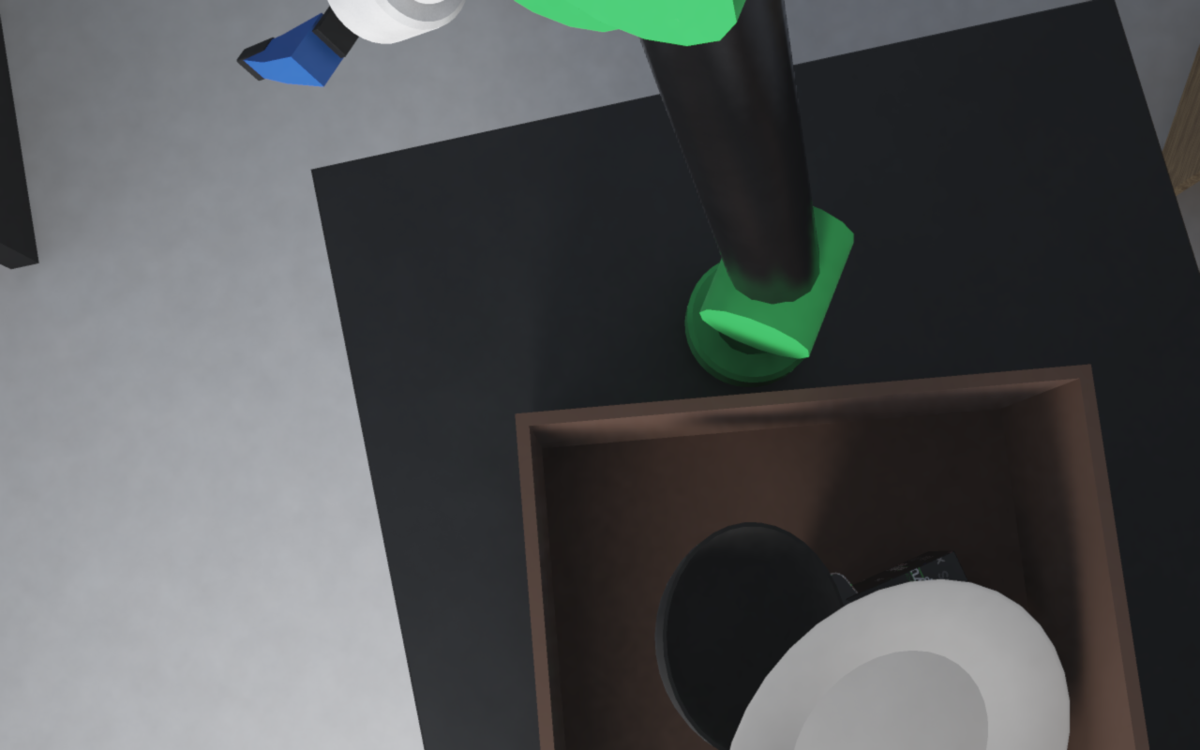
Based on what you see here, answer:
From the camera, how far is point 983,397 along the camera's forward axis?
2.934 feet

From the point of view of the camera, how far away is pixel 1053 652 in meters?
0.821

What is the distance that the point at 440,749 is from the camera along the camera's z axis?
37.42 inches

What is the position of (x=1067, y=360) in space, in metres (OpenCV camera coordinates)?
(0.391, -0.012, 0.997)

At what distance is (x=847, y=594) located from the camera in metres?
0.894

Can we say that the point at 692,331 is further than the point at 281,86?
No

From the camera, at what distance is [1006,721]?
83.6 cm

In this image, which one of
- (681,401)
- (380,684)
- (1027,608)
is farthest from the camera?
(380,684)

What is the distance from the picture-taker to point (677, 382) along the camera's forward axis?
3.266 ft

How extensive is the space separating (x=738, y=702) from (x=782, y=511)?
0.603 ft

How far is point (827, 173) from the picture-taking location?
102.3 cm

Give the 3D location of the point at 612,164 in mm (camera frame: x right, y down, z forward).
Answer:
(11, -181, 1025)

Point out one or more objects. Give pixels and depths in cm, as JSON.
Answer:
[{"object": "bowl", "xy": [736, 621], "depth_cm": 86.5}]

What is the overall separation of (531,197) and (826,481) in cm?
34.6

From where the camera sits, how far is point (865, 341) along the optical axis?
1.000m

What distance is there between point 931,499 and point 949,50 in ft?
1.287

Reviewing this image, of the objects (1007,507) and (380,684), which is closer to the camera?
(1007,507)

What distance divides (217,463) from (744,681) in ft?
3.855
